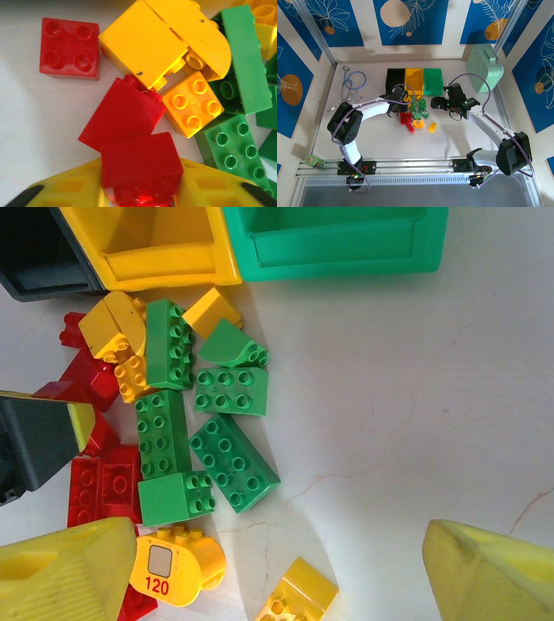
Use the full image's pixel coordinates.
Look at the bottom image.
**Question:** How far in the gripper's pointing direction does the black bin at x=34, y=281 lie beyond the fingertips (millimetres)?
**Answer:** 249 millimetres from the fingertips.

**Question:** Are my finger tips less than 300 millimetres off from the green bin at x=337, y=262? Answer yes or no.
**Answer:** Yes.

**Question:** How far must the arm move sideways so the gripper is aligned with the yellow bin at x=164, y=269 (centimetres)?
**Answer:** Should be 8.2 centimetres left.

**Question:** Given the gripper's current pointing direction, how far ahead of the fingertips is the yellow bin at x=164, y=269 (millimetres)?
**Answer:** Approximately 193 millimetres.

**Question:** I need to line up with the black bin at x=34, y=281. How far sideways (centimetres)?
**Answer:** 21.8 centimetres left.

